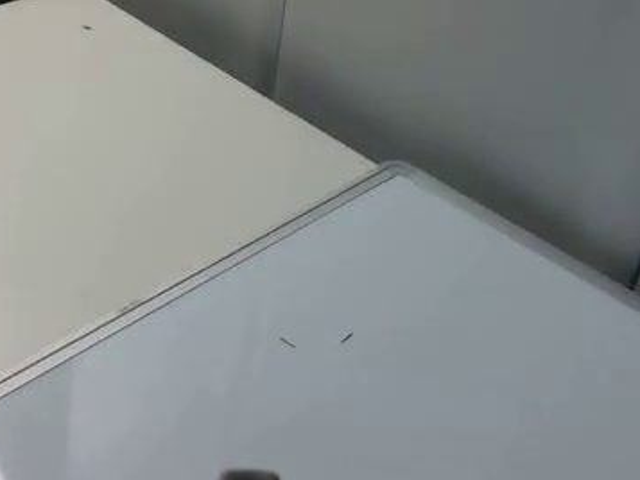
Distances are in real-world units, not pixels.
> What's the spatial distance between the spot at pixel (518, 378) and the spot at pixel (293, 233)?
20.3 centimeters.
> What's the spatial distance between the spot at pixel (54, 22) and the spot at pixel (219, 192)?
30.8 centimeters.
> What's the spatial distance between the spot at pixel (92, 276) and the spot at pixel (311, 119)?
34.9 centimeters.
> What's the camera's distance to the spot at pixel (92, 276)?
76.8 centimeters.
